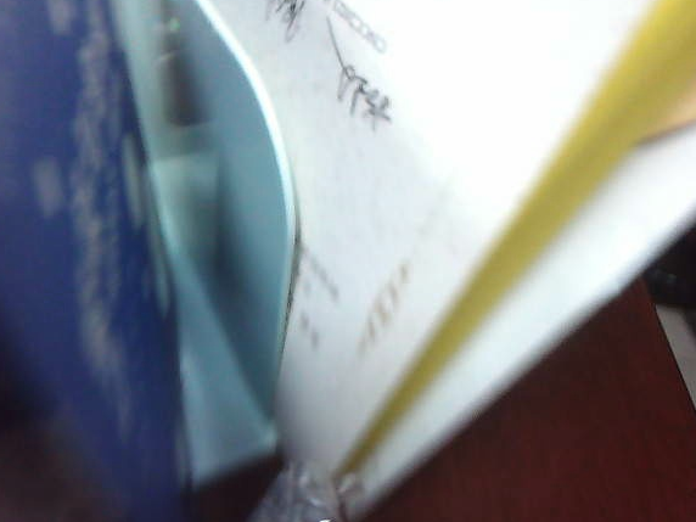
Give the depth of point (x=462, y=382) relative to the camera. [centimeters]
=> 17.1 cm
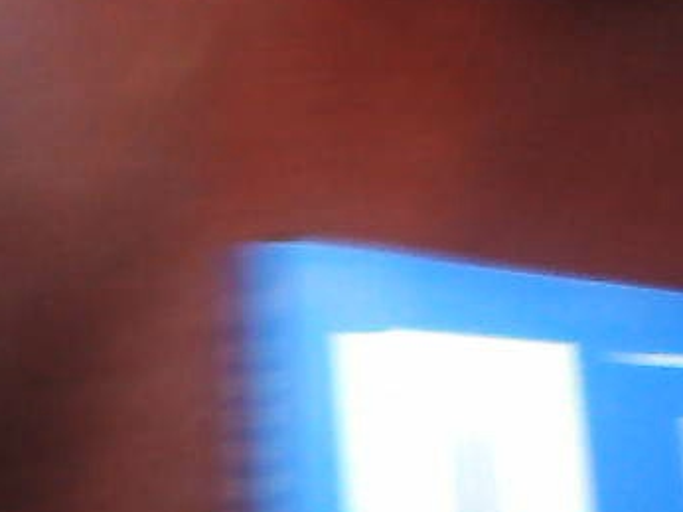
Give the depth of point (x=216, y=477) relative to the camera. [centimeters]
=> 14.4 cm
